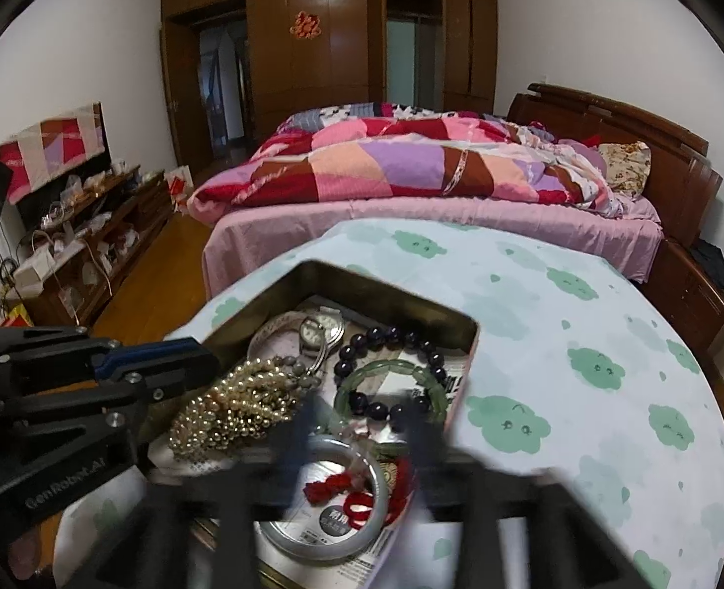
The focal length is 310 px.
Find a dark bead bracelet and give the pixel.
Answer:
(376, 410)

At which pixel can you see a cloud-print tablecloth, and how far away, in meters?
(588, 405), 0.182 meters

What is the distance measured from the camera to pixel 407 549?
0.389ft

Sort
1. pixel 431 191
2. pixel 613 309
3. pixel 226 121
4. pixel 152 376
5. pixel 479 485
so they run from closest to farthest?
pixel 479 485 < pixel 152 376 < pixel 613 309 < pixel 431 191 < pixel 226 121

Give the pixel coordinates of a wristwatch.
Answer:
(317, 330)

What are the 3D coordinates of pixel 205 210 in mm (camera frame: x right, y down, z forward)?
(-464, -262, 804)

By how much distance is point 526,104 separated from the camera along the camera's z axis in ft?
6.563

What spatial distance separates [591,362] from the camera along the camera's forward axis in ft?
0.698

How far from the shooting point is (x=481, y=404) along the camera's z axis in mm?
194

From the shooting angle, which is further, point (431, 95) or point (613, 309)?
point (431, 95)

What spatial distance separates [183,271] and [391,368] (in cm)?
158.9

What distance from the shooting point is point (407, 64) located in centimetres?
303.9

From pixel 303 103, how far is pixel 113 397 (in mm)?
3319

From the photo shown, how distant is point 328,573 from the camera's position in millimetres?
104

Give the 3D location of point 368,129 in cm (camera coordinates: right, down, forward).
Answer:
(2.8, -61.3, 101.4)

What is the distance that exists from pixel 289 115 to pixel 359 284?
3.198m

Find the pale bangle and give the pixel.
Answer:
(325,504)

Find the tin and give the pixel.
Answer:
[463,363]

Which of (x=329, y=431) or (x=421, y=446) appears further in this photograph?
(x=329, y=431)

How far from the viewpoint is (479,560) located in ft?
0.119

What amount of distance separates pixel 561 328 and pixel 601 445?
4.82 inches

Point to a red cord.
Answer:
(359, 494)

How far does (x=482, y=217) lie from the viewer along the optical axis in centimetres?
85.1
